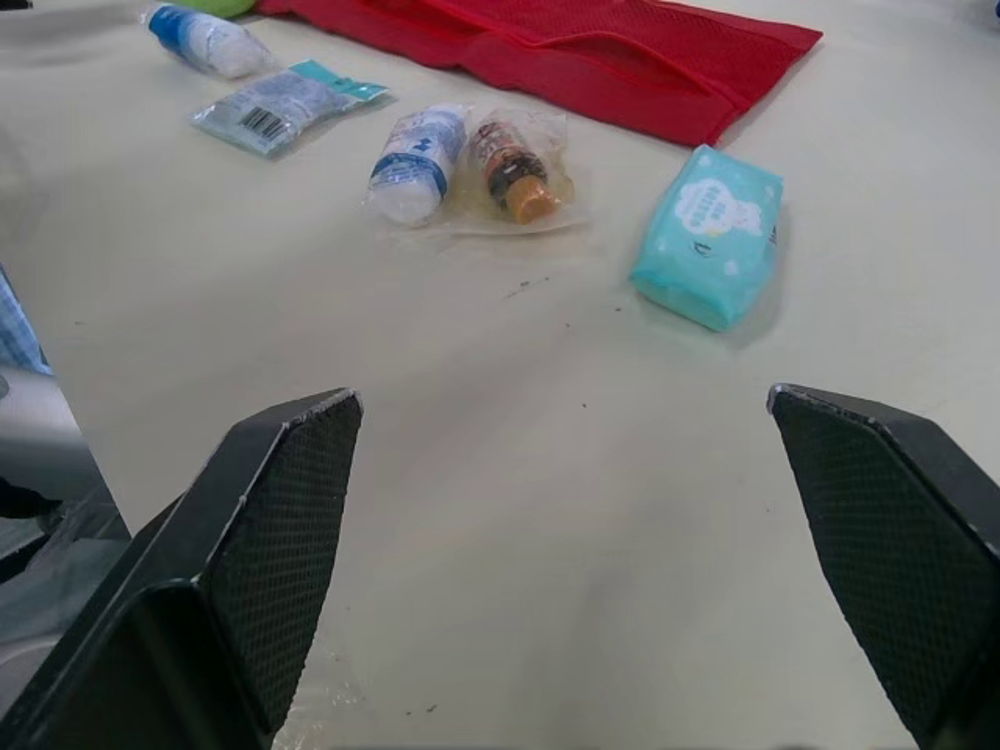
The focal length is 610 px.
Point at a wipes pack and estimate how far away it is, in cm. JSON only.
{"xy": [711, 236], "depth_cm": 22.0}
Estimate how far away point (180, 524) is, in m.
0.061
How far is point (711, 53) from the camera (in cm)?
36.3
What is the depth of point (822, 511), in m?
0.087
